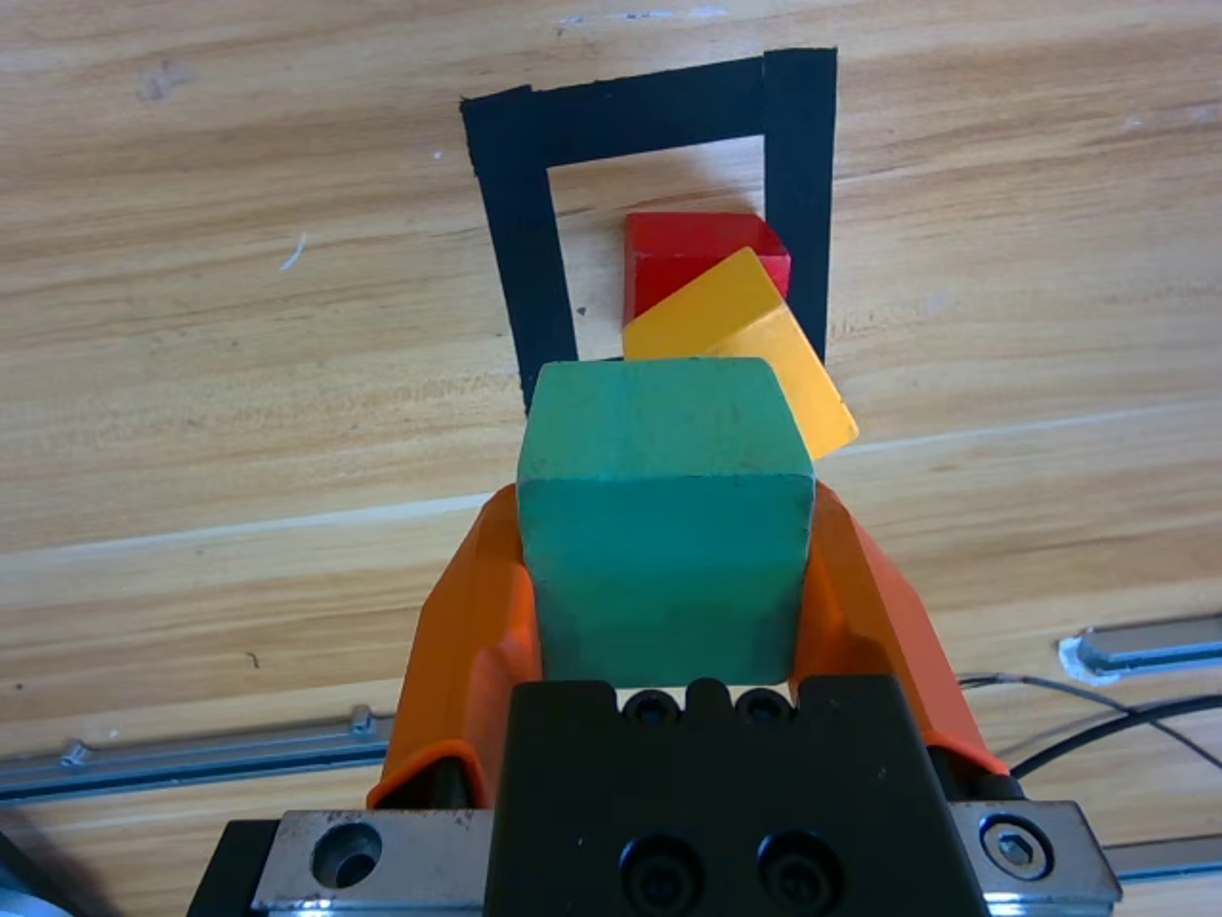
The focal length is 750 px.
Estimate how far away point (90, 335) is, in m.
0.235
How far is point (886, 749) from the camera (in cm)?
7.2
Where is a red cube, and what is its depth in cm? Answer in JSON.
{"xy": [673, 249], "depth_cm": 19.4}
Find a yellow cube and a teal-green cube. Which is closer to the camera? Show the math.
Yellow cube: at (728, 314), depth: about 16.4 cm
Teal-green cube: at (669, 476), depth: about 10.6 cm
Compare the depths: 10.6 < 16.4
Closer to the camera: teal-green cube
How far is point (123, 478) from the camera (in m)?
0.265
